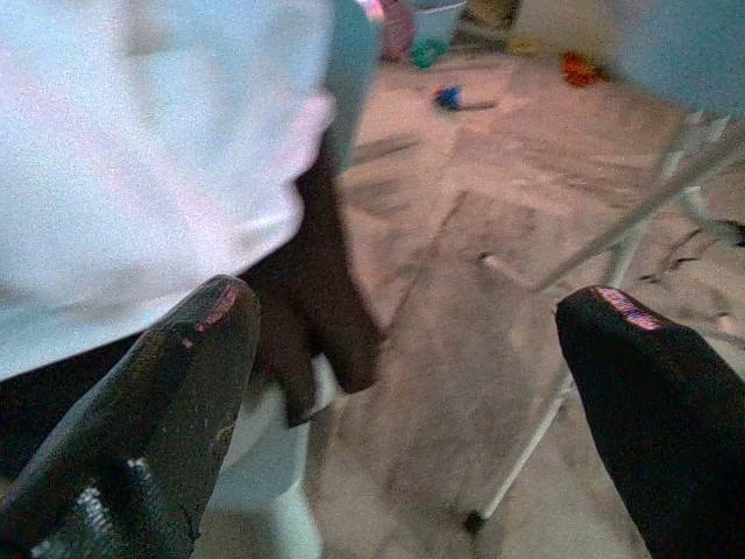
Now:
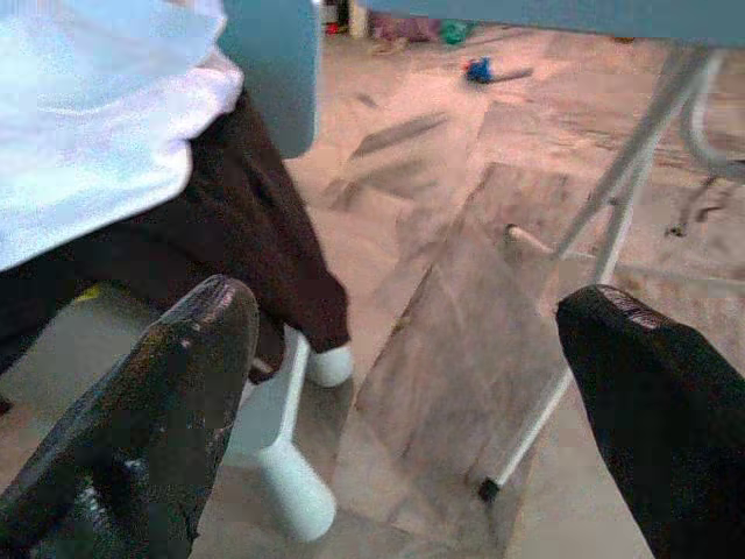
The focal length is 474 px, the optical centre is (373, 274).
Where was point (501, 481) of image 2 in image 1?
[486, 515]
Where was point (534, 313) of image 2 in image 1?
[509, 343]
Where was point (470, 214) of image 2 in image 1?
[445, 239]
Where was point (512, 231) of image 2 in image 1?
[486, 259]
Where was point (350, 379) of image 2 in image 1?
[332, 404]
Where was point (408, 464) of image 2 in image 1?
[393, 495]
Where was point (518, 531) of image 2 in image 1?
out of view
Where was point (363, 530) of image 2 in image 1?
out of view
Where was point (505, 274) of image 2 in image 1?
[481, 302]
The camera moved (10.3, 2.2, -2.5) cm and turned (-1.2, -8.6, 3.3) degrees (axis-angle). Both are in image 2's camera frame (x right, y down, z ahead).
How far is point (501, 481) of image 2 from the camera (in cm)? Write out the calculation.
Match in image 1: (486, 515)
Lens distortion: small
Corrected for the turn = (486, 515) rotated by (1.2, 8.6, -3.3) degrees = (577, 505)
Shift in x = 577 - 501 = 76 px
Pixels from centre = 577 - 373 = 204 px
Depth = (focal length * move right - pixels from centre * move ahead) / shift = (474 * 10.3 - 204 * (-2.5)) / 76 = (4882.2 - (-510)) / 76 = 5392.2 / 76 = 71.0 cm
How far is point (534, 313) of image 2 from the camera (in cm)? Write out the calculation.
Match in image 1: (509, 343)
Lens distortion: small
Corrected for the turn = (509, 343) rotated by (1.2, 8.6, -3.3) degrees = (593, 326)
Shift in x = 593 - 534 = 59 px
Pixels from centre = 593 - 373 = 220 px
Depth = (focal length * move right - pixels from centre * move ahead) / shift = (474 * 10.3 - 220 * (-2.5)) / 59 = (4882.2 - (-550)) / 59 = 5432.2 / 59 = 92.1 cm
